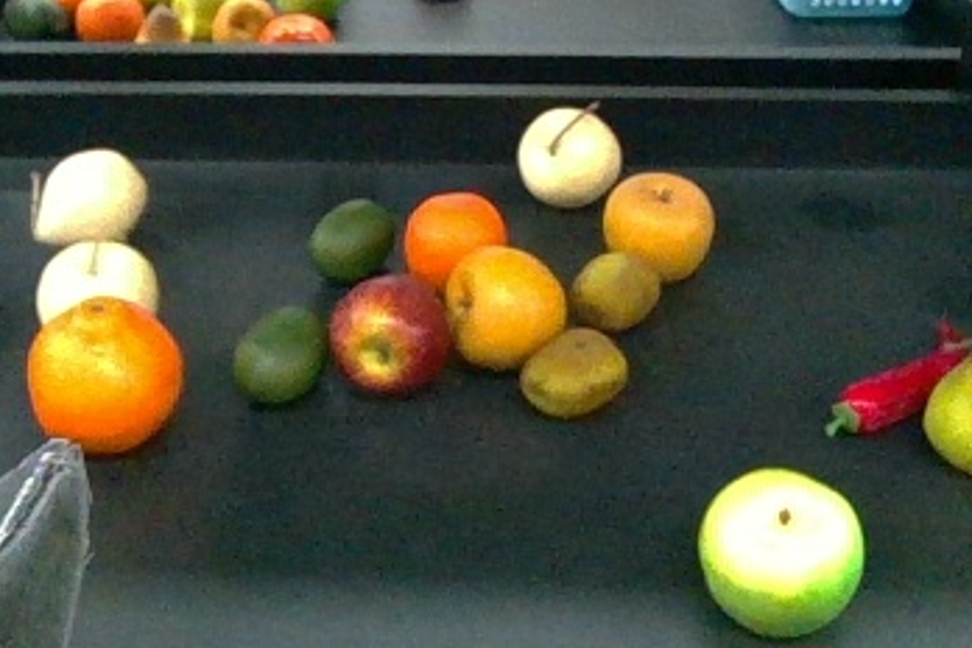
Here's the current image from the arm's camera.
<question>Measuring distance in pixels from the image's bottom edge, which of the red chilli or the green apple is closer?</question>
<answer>The green apple</answer>
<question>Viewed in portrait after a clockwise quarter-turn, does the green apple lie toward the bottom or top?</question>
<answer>Bottom</answer>
